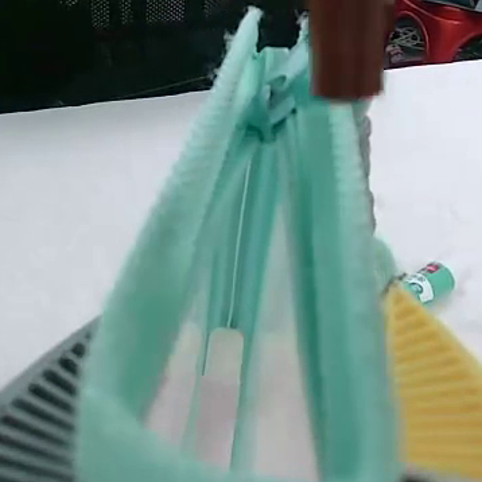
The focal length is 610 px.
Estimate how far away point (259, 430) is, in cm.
28.1
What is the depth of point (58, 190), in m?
0.44
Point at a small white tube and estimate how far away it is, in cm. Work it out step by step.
Position in the image: (424, 284)
Edge pixels: (421, 268), (437, 299)
Span in pixels = √((437 − 421)² + (299 − 268)²) = 35 px
Real span ≈ 2.1 cm
Depth = focal length × real span / span in pixels = 610 × 2.1 / 35 = 36.6 cm
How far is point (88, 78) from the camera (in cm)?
70.1
